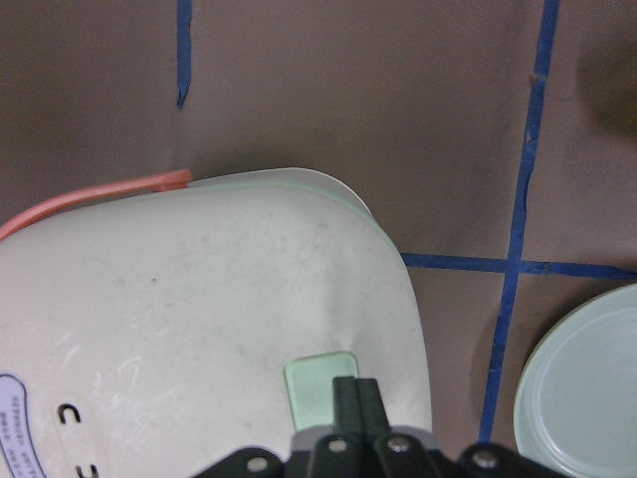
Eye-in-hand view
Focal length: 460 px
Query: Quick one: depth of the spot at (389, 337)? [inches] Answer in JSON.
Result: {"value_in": 6.4}
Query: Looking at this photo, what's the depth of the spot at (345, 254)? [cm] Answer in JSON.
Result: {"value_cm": 15.7}
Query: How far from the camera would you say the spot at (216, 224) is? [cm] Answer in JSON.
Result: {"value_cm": 15.7}
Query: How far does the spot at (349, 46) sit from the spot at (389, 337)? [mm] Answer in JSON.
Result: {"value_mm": 219}
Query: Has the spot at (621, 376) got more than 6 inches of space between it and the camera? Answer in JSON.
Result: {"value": true}
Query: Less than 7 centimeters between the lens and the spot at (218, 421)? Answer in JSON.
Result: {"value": false}
